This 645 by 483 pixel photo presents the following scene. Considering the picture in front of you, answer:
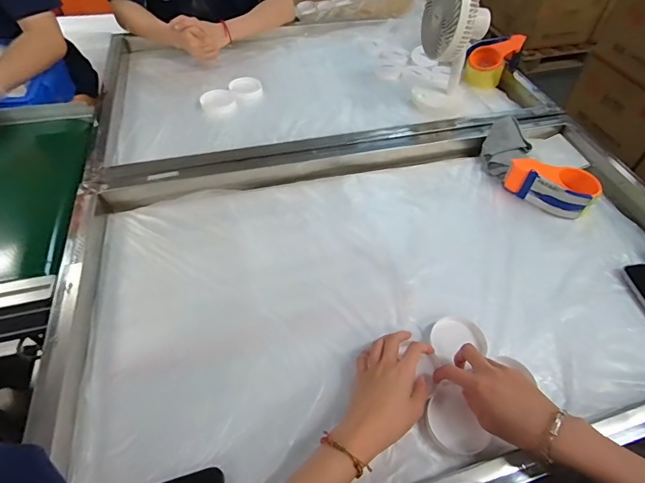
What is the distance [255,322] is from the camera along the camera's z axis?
0.555 meters

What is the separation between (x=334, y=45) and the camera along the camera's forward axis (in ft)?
3.736

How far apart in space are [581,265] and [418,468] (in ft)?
1.430

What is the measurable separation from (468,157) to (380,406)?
0.585 meters

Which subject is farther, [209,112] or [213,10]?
[213,10]

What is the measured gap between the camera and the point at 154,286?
595 millimetres

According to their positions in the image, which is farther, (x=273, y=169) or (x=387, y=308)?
(x=273, y=169)

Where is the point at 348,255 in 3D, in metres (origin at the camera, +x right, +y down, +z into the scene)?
(0.045, 0.022, 0.617)

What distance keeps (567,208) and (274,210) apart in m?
0.533

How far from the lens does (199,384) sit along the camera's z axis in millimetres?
502

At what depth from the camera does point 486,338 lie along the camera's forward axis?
53.0 cm

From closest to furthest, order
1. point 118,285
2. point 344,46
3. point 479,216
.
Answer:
point 118,285 → point 479,216 → point 344,46

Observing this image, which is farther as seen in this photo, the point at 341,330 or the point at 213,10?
the point at 213,10

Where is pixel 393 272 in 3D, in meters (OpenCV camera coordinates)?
(0.115, 0.050, 0.598)

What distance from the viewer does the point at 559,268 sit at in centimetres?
60.1

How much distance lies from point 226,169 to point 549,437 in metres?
0.627

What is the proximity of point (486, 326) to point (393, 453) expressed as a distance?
0.226 meters

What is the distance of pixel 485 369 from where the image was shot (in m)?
0.426

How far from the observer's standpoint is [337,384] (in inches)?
19.38

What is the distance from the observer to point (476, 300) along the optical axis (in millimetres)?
568

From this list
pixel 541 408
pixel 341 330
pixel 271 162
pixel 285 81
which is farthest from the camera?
pixel 285 81

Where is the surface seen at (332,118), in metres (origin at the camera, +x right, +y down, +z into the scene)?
(0.026, -0.287, 0.886)

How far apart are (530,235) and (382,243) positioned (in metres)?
0.263
